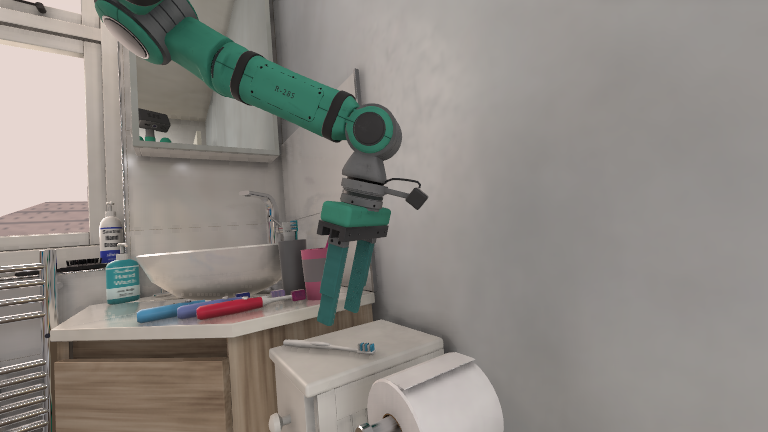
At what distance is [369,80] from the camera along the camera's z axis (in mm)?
733

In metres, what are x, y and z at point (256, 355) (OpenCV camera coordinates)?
(-0.234, 0.256, 0.585)

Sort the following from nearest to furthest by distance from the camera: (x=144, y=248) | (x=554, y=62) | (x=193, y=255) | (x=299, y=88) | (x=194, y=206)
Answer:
(x=554, y=62) → (x=299, y=88) → (x=193, y=255) → (x=144, y=248) → (x=194, y=206)

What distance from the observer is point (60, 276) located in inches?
35.84

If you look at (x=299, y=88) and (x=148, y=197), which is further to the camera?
(x=148, y=197)

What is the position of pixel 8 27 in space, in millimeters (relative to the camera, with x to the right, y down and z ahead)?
(-1233, -619, 1047)

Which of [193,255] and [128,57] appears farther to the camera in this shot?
[128,57]

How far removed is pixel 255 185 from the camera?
1229 mm

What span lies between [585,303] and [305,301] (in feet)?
1.720

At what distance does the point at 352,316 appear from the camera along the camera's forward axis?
27.50 inches

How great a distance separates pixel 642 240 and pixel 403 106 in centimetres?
45.2

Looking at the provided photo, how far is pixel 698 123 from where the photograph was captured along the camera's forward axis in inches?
11.10

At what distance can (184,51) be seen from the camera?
467 mm

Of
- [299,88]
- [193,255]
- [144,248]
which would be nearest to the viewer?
[299,88]

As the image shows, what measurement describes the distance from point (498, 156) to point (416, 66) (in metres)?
0.260

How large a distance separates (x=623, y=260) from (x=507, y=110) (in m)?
0.233

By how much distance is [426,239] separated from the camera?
0.590 metres

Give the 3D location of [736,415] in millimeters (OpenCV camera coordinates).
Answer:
(298, 169, 270)

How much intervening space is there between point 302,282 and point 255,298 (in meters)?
0.137

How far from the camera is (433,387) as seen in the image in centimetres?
31.6

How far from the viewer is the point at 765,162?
251 millimetres

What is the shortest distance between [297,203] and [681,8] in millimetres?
1052
